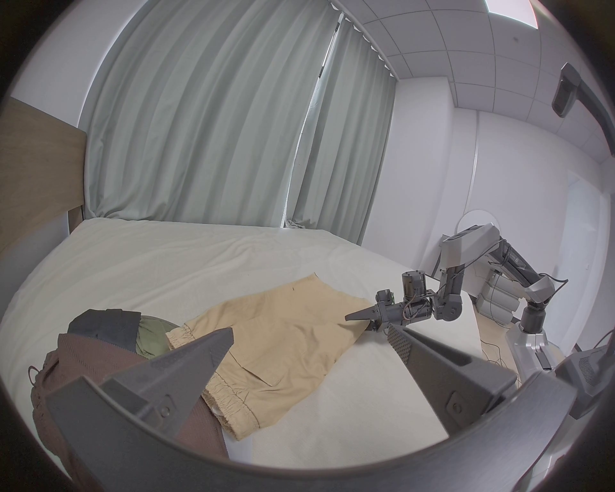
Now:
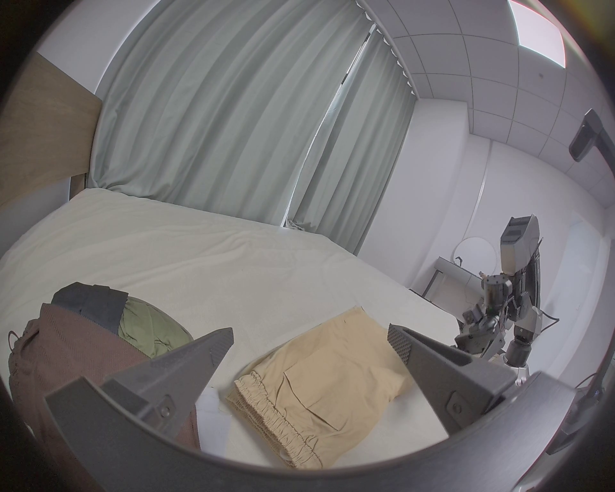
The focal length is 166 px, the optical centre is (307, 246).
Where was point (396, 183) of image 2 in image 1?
[388, 167]
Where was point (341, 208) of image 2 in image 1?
[338, 200]
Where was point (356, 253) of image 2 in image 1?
[359, 242]
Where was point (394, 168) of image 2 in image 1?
[385, 152]
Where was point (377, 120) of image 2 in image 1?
[360, 108]
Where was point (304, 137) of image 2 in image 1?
[290, 136]
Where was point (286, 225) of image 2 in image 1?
[286, 225]
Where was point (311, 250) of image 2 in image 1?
[314, 246]
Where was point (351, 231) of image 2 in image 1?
[351, 222]
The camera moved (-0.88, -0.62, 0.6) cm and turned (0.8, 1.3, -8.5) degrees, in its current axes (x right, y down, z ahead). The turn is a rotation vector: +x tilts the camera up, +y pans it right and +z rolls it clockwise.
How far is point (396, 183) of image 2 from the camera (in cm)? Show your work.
Match in image 1: (388, 167)
Lens distortion: too large to triangulate
Depth by eye ≈ 207.0 cm
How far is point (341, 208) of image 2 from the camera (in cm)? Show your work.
Match in image 1: (338, 200)
Lens distortion: small
Without the rotation = (338, 200) rotated by (-0.8, -1.3, 8.5) degrees = (340, 207)
Parallax in x = 340 − 341 = -1 px, too small to triangulate
Depth by eye ≈ 182.1 cm
